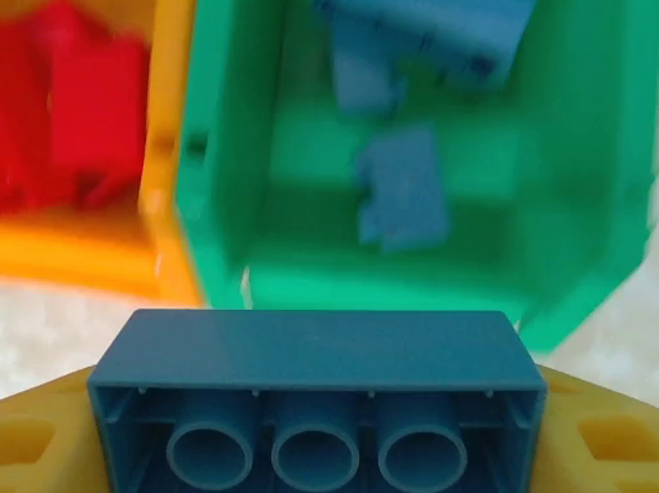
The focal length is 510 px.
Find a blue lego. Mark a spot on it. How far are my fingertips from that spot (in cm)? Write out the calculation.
Where the fingertips would meet: at (317, 393), depth ≈ 9.3 cm
Blue lego: at (226, 408), depth ≈ 7.2 cm
Ahead = object depth − fingertip depth = 7.2 − 9.3 = -2.1 cm
Right of the fingertips ≈ -1.3 cm
Down from the fingertips ≈ -0.6 cm
Distance = √(ahead² + right² + down²) = √((-2.1)² + (-1.3)² + (-0.6)²) = 2.5 cm
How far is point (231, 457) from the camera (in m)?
0.078
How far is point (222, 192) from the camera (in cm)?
14.4
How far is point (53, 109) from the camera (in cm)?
16.2
